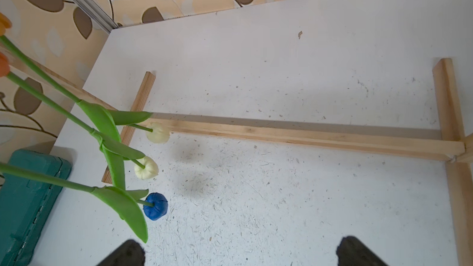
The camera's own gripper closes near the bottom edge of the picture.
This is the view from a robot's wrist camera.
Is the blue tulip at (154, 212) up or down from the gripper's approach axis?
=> down
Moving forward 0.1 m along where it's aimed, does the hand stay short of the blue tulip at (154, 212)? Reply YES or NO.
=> YES
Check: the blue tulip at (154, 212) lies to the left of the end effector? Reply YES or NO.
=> YES
